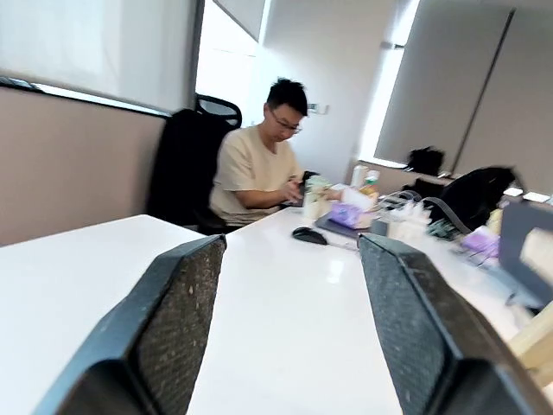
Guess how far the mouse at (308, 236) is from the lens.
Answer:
71.6 centimeters.
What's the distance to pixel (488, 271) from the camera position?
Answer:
78.2 centimeters.
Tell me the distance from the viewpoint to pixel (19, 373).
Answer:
23.6 centimeters.
